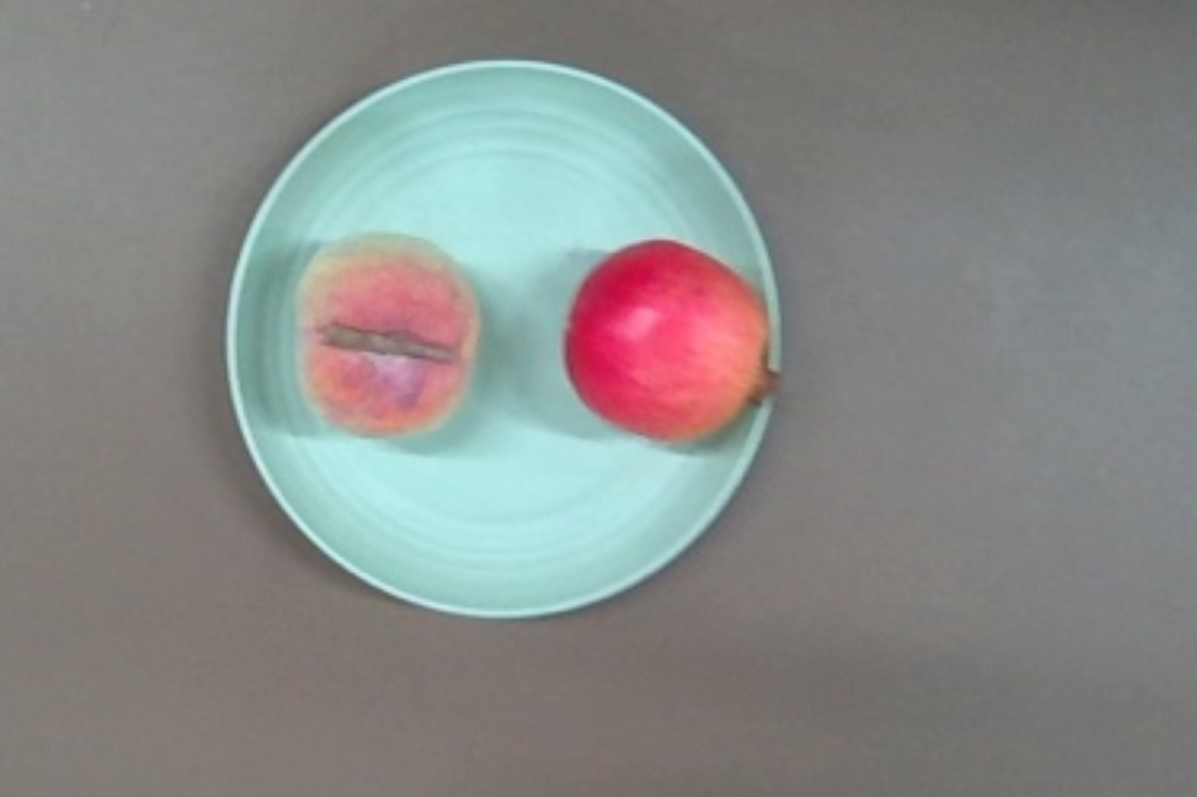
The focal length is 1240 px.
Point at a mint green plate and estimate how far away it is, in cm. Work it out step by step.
Location: (526, 507)
Endpoints: (504, 62), (504, 616)
Apparent span = 616 - 62 = 554 px
Actual span ~ 22.8 cm
Depth = focal length * actual span / apparent span = 1240 * 22.8 / 554 = 51.0 cm
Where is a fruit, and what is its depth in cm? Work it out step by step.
Location: (667, 331)
Endpoints: (578, 298), (767, 392)
Apparent span = sqrt((767 - 578)**2 + (392 - 298)**2) = 211 px
Actual span ~ 8.5 cm
Depth = focal length * actual span / apparent span = 1240 * 8.5 / 211 = 50.0 cm
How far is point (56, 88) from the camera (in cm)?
50.9
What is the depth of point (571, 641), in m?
0.555
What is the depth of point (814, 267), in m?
0.528
